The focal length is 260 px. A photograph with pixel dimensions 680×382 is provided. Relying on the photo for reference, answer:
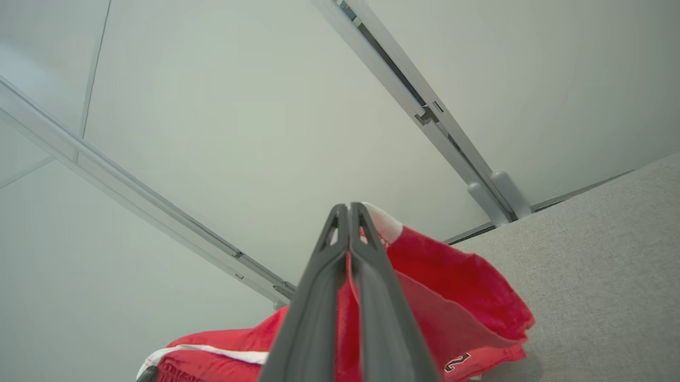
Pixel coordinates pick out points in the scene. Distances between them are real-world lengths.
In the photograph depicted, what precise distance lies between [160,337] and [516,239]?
1.093 metres

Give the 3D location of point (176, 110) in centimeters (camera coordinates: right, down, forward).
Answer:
(-50.2, -24.5, 79.4)

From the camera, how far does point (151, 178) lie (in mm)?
990

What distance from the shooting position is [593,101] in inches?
21.32

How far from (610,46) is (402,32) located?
402 mm

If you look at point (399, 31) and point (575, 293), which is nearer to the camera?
point (575, 293)

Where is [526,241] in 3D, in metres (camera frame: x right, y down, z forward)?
(0.267, 0.073, 0.370)

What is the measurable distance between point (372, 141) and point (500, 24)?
379 millimetres

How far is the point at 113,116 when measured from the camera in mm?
830

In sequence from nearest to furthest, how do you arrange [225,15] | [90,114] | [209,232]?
1. [225,15]
2. [90,114]
3. [209,232]

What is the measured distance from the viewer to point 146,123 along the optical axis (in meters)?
0.835

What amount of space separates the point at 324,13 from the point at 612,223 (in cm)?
62.7

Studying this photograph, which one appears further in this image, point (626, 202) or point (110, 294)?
point (110, 294)

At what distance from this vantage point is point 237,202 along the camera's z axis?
101.2 centimetres

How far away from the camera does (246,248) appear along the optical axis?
1.181 meters

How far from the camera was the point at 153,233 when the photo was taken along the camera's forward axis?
3.318 ft

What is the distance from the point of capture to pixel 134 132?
0.861 m

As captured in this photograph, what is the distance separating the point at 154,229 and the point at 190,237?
136 millimetres

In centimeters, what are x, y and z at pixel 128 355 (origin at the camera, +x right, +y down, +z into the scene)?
(-70.9, 55.4, 84.0)

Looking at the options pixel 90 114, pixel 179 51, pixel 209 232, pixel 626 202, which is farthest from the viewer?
pixel 209 232

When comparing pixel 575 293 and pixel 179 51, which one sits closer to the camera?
pixel 575 293

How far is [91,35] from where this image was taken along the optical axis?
655mm

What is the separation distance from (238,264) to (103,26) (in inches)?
37.21
